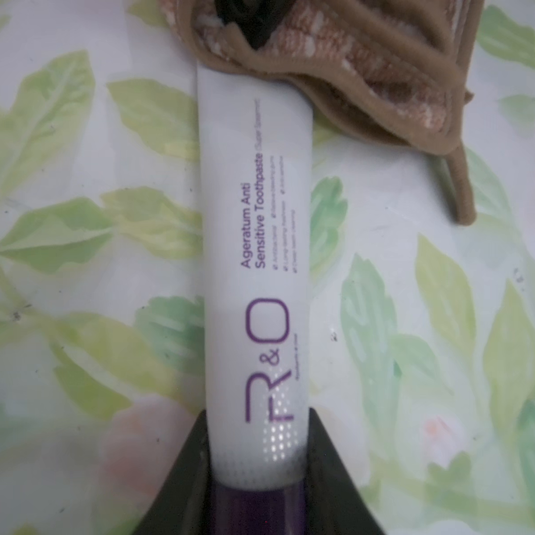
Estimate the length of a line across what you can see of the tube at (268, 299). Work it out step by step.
True size ≈ 3.2 cm
Endpoints: (205, 301), (309, 298)
Size in pixels = √((309 − 205)² + (301 − 298)²) = 104 px
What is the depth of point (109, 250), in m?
0.100
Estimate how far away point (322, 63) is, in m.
0.098
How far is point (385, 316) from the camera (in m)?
0.109
